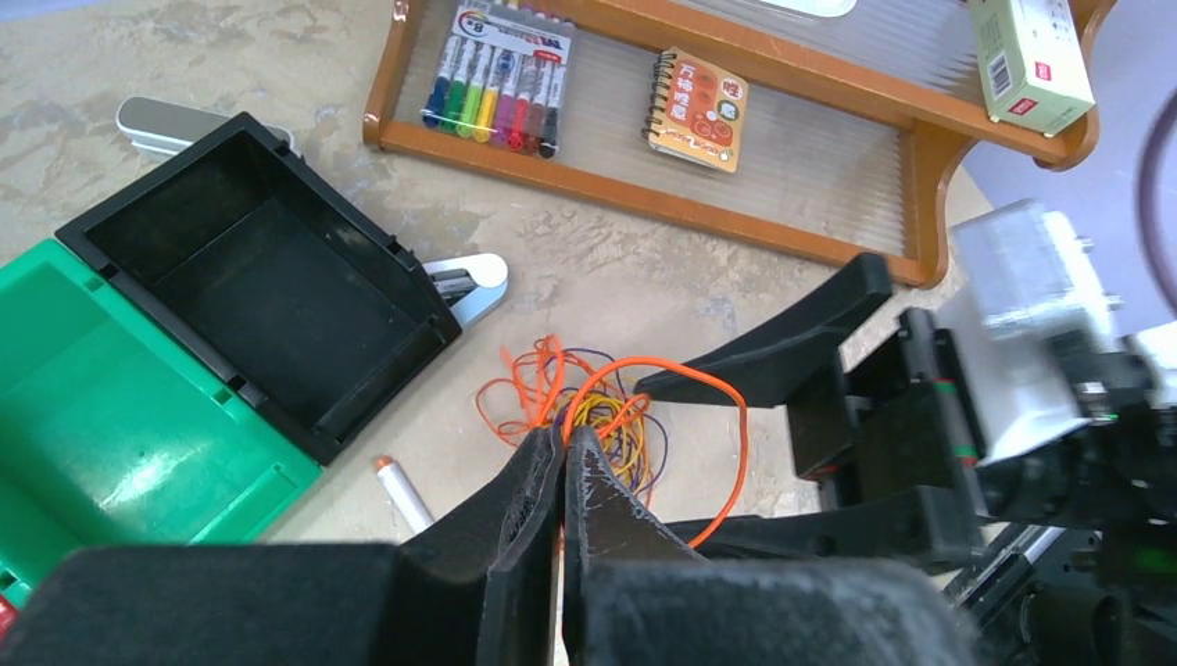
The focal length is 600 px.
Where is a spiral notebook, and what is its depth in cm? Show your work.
Pixel: (693, 128)
Opposite edges: (651, 95), (743, 121)
Size in the image = sqrt((743 - 651)^2 + (121 - 95)^2) = 96 px
Real size ≈ 8.5 cm
Depth = focal length * real size / size in the image = 600 * 8.5 / 96 = 53.1 cm
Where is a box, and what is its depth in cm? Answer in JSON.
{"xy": [1036, 83], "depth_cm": 37.6}
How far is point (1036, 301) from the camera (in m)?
0.15
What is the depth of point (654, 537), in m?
0.08
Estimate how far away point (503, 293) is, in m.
0.43
